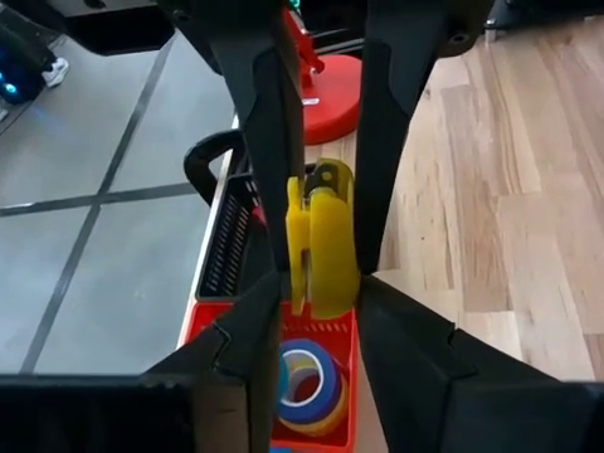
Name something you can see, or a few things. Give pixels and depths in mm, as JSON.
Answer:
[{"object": "blue-and-yellow tape roll", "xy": [308, 380], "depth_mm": 326}]

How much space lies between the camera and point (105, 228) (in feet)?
6.409

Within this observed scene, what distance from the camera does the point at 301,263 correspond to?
0.308ft

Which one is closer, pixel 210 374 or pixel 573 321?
pixel 210 374

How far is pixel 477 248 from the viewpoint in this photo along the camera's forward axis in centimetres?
38.7

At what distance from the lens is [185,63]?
8.800ft

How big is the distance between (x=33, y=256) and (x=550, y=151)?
2297 millimetres

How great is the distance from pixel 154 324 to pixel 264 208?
1563mm

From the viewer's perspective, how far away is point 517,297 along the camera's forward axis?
0.352m

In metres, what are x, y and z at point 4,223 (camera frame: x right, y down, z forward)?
(-1.747, -0.018, 2.286)

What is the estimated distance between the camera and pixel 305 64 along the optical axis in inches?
20.75

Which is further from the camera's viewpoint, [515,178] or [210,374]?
[515,178]

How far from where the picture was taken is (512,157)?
17.04 inches

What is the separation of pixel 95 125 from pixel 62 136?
0.273 meters

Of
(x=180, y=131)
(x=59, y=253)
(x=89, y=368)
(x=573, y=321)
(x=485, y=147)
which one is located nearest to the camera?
(x=573, y=321)

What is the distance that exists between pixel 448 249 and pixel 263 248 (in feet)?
0.628

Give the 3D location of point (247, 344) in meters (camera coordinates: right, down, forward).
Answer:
(-0.009, 0.020, 0.068)

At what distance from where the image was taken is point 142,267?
1.715 metres
